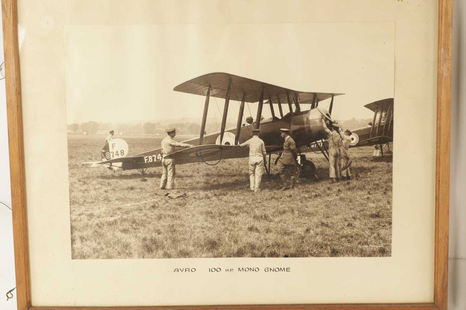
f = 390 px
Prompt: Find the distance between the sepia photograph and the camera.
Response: about 343 mm

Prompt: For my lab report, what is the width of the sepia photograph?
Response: about 290 mm

